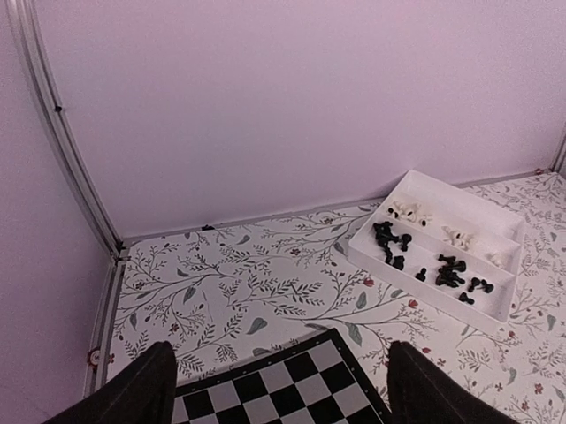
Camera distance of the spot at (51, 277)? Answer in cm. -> 33.9 centimetres.
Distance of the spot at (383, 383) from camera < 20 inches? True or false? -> True.
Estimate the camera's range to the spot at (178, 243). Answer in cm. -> 51.1 centimetres.
